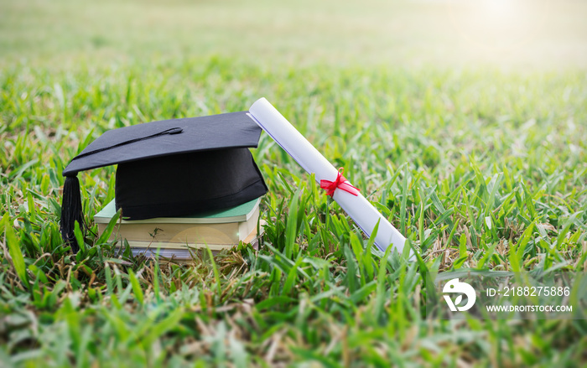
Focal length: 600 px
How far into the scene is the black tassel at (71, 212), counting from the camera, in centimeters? 74 cm.
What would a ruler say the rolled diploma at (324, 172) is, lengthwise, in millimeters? 258 mm.
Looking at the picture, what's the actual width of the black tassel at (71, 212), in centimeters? 3 cm.
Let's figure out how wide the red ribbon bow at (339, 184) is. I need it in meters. 0.05 m.
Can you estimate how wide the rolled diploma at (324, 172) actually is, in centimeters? 3 cm.
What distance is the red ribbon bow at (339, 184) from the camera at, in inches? 29 in.
